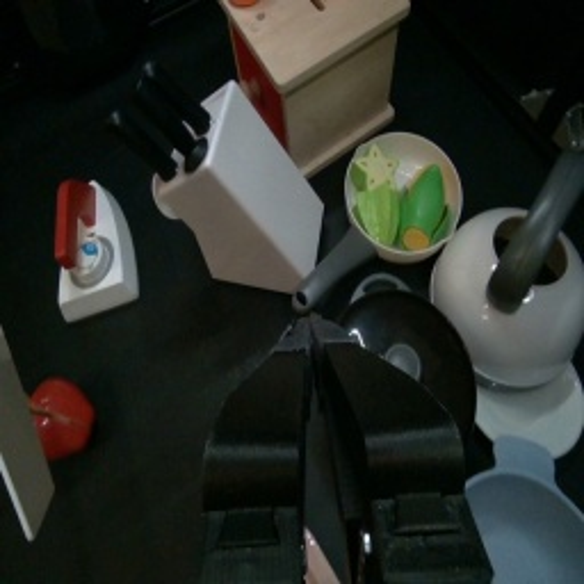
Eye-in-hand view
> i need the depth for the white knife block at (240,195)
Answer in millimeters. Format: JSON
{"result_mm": 280}
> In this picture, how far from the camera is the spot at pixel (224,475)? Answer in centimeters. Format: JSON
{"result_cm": 7.1}
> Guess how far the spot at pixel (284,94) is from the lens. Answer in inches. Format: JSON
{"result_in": 13.2}
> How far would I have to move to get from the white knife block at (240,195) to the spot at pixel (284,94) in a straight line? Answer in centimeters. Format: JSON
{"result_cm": 10.4}
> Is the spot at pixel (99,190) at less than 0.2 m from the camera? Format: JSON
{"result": false}
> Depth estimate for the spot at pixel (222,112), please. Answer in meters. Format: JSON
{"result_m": 0.273}
